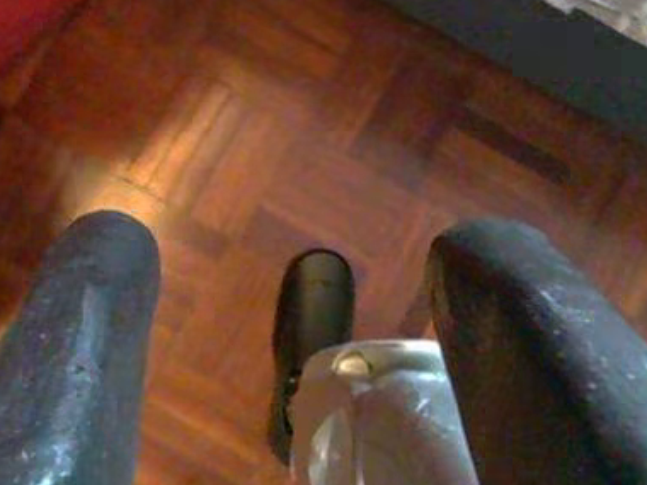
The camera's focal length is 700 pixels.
1. Who's farther from the camera here, the point at x=21, y=422 or the point at x=240, y=87? Tell me briefly.
Farther: the point at x=240, y=87
2. Give me the range from the camera to the point at x=567, y=315. Measure in cm. Round it. Tell me briefly.
7 cm or so.
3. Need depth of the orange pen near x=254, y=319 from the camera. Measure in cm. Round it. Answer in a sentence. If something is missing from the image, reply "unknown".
unknown
4. Point to the dark wooden parquet floor, then give the depth in cm. If something is missing from the image, reply "unknown".
x=259, y=130, 66 cm
